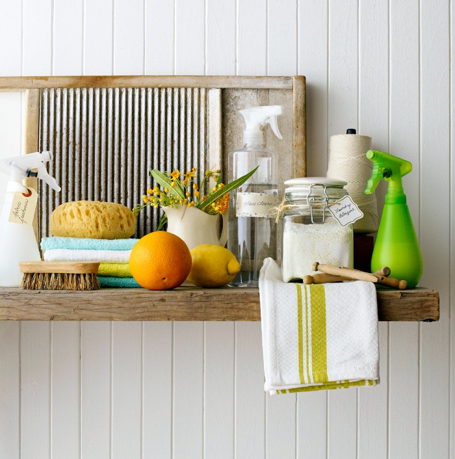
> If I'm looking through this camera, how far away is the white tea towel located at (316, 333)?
98.1 centimetres
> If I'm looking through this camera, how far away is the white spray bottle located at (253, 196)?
108.6 centimetres
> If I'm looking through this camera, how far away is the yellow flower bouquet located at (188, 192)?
113.2 centimetres
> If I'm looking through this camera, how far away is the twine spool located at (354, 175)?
113.4 centimetres
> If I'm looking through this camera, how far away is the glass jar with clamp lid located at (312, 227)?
102.6 centimetres
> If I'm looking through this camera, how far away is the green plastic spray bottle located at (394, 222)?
106.0 centimetres
